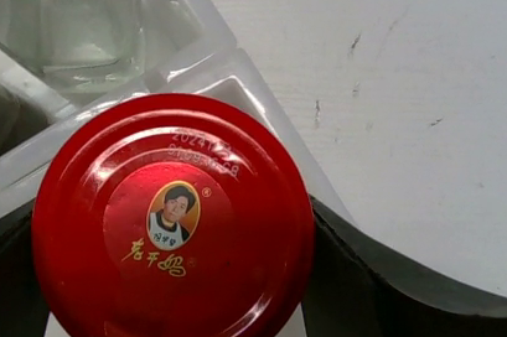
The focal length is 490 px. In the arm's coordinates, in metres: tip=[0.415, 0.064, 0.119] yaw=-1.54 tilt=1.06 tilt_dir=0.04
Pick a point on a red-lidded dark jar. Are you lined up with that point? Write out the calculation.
Red-lidded dark jar: at (172, 236)
Where the gripper would land, going straight down: (179, 203)
Error right in the picture ≈ 0.001 m
Error up in the picture ≈ -0.010 m
Picture right, in the arm's axes = (cos(yaw), sin(yaw)) = (cos(-1.54), sin(-1.54)) = (0.031, -1.000)
Picture up, in the arm's axes = (-sin(yaw), cos(yaw)) = (1.000, 0.031)
Move = error right × picture right + error up × picture up = 0.001 × (0.031, -1.000) + (-0.010) × (1.000, 0.031) = (-0.010, -0.001) m
Goal = tip + move = (0.415, 0.064) + (-0.010, -0.001) = (0.405, 0.063) m
Length of the move = √((-0.010)² + (-0.001)²) = 0.010 m
Lined up (within 0.02 m)? 0.010 < 0.02, so yes
